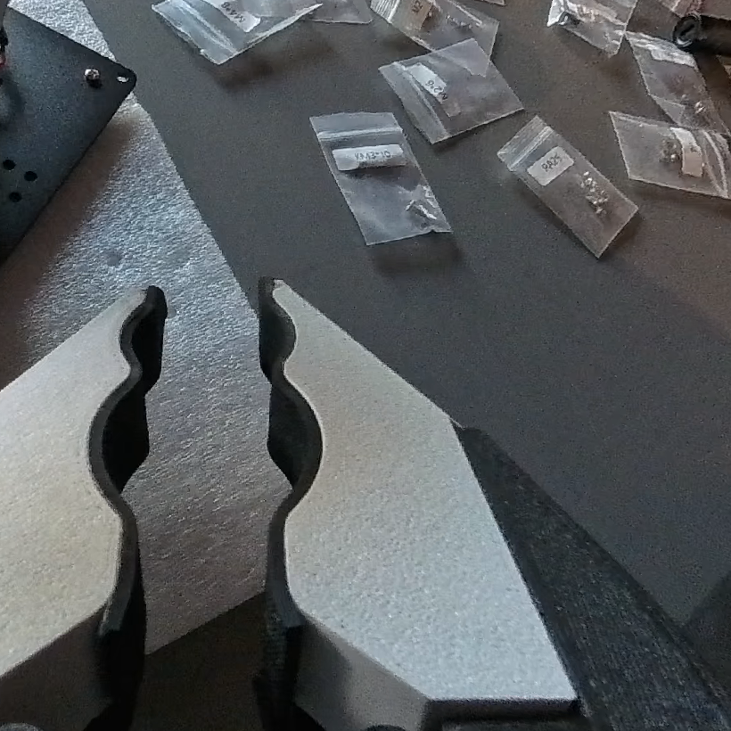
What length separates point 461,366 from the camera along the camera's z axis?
0.881 ft

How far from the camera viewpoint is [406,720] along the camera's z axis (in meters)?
0.07

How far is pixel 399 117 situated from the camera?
31.2 centimetres

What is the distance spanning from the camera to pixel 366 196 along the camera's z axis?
0.930 feet

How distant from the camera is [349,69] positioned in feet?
1.02

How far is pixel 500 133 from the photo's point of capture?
33.2cm

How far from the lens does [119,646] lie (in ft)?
0.23

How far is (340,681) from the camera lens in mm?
70
